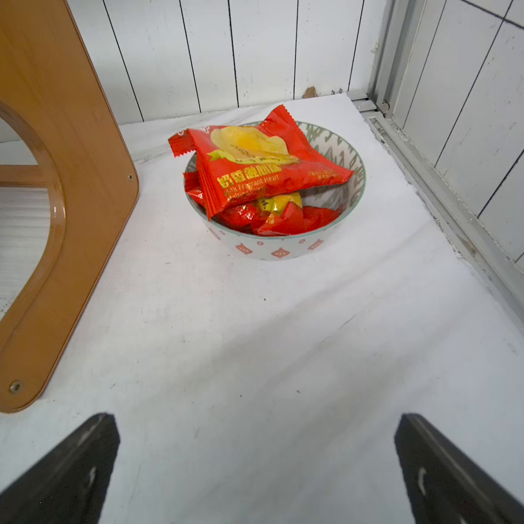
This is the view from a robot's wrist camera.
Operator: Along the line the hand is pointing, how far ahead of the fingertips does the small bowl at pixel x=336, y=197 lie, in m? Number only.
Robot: 0.14
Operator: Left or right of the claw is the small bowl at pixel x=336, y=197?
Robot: right
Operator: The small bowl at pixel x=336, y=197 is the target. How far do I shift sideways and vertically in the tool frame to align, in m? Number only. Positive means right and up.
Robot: 0.05, 0.03
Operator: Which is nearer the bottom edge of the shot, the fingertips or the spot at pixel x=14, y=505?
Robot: the spot at pixel x=14, y=505
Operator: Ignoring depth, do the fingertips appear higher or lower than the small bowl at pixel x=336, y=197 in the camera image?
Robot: lower
